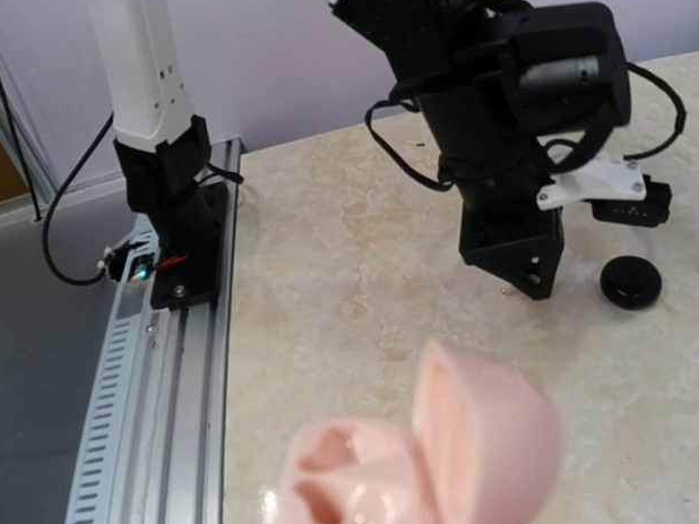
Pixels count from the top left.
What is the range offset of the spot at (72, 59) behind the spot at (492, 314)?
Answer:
21.9 cm.
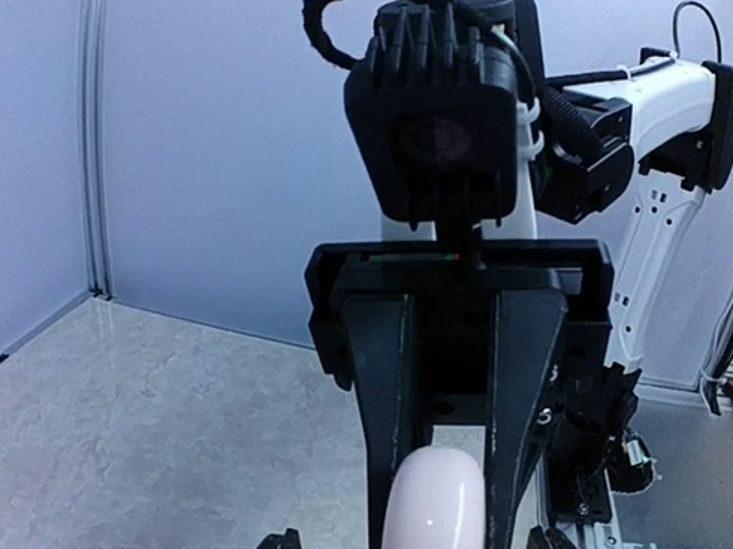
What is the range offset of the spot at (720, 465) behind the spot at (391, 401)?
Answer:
40.6 cm.
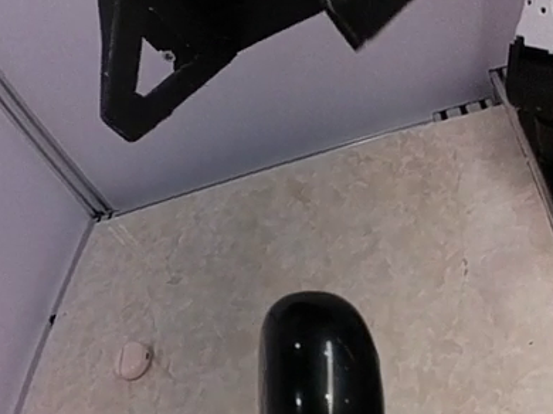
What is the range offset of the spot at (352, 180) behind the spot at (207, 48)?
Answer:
44.9 cm.
